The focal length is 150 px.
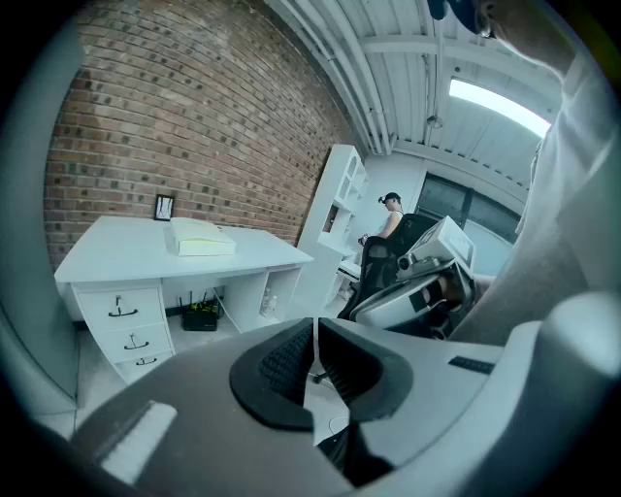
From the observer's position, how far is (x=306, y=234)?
1720 millimetres

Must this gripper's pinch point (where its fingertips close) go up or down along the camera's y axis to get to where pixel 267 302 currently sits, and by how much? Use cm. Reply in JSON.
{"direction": "down", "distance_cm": 42.3}

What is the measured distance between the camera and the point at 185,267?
402 millimetres

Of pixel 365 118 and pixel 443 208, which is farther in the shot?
pixel 443 208

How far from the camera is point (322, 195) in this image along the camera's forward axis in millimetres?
1604

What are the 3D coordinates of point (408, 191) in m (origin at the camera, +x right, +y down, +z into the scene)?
(1.602, -0.920, 2.136)

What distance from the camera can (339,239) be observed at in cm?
218.1

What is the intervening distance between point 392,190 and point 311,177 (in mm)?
1541

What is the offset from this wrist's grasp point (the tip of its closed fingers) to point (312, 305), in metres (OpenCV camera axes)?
(-0.008, 0.645, 1.546)

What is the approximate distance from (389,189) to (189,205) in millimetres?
2697

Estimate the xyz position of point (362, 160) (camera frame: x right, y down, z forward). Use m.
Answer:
(0.905, -1.570, 2.388)

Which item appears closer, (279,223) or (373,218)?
(279,223)

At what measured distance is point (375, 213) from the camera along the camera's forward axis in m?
2.38

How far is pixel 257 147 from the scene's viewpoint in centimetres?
95.5

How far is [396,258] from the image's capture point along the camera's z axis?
0.63 metres

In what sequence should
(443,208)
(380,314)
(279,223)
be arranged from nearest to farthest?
(380,314)
(279,223)
(443,208)

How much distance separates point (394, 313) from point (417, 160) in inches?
117.00

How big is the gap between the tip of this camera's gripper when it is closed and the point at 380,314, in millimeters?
63

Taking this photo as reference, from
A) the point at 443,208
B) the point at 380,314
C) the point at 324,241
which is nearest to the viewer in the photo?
the point at 380,314

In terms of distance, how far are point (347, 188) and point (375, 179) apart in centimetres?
108.8

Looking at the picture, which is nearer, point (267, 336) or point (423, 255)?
point (267, 336)

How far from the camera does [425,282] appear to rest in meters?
0.13

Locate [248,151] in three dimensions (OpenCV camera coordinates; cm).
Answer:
(-47.3, -69.7, 92.2)

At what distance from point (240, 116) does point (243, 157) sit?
0.29 m

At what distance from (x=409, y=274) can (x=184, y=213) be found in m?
1.14

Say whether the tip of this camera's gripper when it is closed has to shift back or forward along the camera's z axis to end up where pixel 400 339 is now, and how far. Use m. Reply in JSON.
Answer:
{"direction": "back", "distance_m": 0.045}

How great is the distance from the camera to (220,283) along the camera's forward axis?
105.0 centimetres
